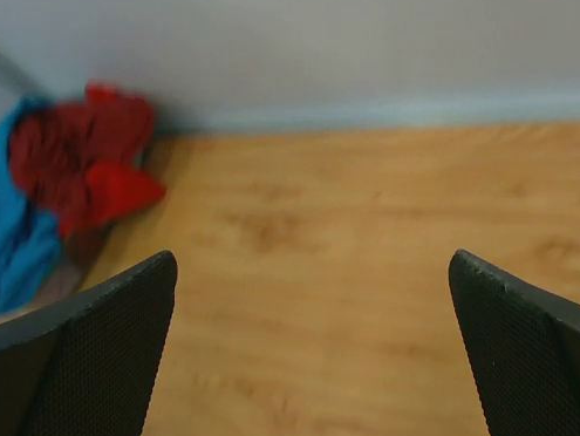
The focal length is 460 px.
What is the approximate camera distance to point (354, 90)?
552 mm

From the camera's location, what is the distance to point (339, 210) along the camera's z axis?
20.63 inches

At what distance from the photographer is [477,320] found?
0.412 ft

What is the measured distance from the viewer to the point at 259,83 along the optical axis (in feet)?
1.950

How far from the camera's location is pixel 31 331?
0.087 m

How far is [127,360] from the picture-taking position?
114 millimetres

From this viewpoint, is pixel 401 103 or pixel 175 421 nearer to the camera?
pixel 175 421

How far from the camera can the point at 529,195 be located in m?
0.434

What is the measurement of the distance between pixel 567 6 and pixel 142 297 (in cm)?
43.7

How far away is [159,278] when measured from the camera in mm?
137

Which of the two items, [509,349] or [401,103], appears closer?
[509,349]

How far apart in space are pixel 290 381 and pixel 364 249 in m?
0.155

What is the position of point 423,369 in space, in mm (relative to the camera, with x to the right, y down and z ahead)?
(119, 135, 399)

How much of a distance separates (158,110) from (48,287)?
12.11 inches

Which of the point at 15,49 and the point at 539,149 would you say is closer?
the point at 539,149

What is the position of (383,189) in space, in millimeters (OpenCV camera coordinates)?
(107, -33, 512)

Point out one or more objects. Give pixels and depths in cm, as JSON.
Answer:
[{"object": "dark red shirt", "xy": [82, 156], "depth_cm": 60.0}]

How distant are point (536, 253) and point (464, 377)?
0.431ft
